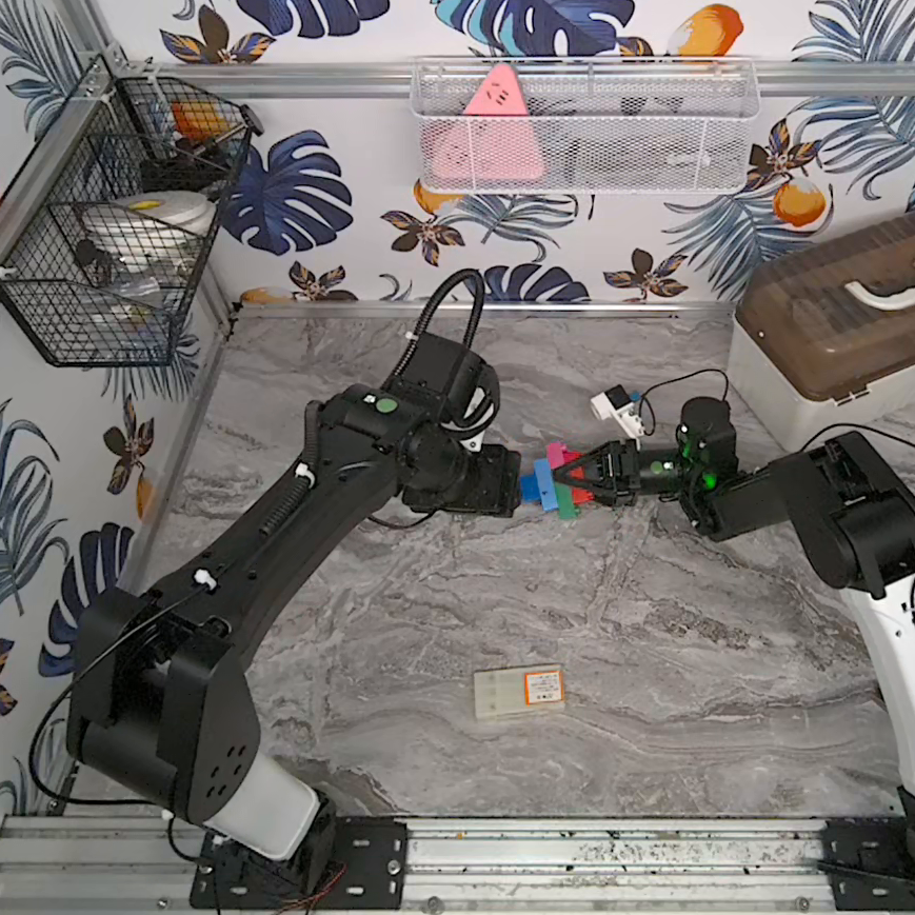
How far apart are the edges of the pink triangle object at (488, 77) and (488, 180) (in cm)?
11.5
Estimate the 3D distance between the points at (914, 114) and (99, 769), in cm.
108.6
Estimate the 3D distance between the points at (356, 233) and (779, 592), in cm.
77.9
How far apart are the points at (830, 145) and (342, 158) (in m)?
0.659
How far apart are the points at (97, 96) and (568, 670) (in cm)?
85.0
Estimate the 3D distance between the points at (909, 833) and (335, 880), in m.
0.526
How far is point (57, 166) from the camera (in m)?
0.818
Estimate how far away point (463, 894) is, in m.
0.749
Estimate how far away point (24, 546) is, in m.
0.822
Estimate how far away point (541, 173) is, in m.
0.921
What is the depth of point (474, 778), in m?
0.818
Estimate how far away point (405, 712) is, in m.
0.860
